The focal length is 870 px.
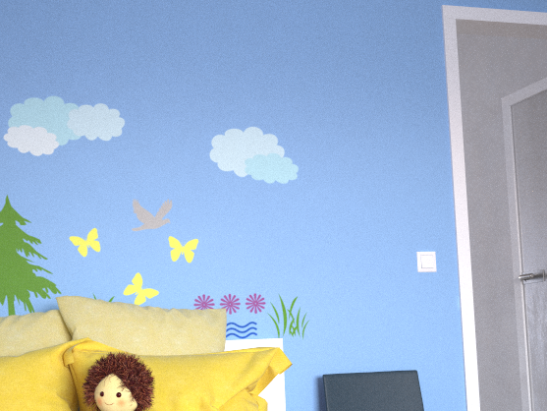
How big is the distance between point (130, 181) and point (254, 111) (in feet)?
1.81

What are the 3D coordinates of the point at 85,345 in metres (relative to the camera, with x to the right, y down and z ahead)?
(-0.54, 0.40, 2.46)

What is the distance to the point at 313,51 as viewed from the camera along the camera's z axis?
343cm

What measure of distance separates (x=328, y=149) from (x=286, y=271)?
505mm

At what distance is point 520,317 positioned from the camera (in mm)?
4586

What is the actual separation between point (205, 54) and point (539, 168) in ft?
6.74

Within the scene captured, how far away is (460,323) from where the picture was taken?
342 centimetres

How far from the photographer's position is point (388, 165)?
3.44 metres

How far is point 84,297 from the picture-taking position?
278 cm

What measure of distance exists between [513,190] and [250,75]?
77.3 inches

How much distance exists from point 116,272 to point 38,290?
0.90ft

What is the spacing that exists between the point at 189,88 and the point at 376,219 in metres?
0.87

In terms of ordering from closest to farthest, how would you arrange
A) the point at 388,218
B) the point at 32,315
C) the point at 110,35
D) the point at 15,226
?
the point at 32,315
the point at 15,226
the point at 110,35
the point at 388,218

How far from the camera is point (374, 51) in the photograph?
3507 millimetres

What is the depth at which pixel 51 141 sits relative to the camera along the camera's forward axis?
3.06 metres

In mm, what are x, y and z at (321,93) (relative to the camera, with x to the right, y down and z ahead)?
(183, -427, 3407)

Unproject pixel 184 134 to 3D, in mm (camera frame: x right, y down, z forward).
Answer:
(-329, -260, 3211)

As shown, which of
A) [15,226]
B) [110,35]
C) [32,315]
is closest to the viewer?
[32,315]

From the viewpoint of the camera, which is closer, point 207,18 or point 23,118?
point 23,118

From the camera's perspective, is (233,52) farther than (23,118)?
Yes

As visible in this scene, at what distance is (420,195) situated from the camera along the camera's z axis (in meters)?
3.46

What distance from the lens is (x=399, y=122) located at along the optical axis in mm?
3488
